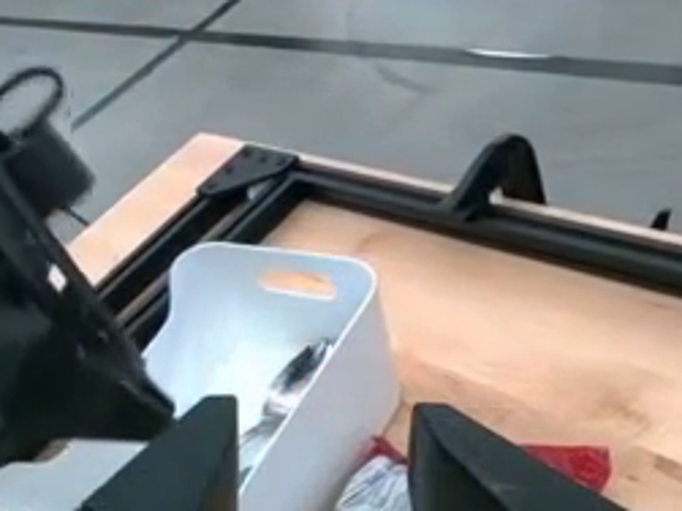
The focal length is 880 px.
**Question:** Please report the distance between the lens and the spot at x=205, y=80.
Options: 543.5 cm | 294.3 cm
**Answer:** 294.3 cm

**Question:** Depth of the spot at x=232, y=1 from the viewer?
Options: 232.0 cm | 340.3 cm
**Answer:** 340.3 cm

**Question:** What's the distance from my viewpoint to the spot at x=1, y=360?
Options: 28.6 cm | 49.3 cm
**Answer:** 28.6 cm

